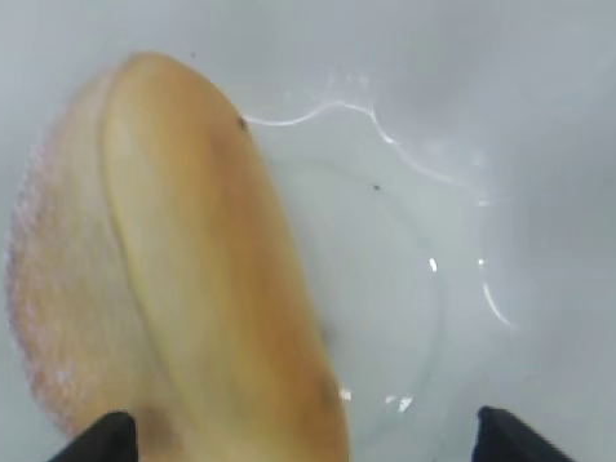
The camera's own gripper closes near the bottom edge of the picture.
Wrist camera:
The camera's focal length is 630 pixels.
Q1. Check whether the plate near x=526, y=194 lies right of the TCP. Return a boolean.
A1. True

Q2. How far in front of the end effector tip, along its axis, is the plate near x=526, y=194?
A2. Close to 80 mm.

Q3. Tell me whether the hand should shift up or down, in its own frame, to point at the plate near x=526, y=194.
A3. Go up.

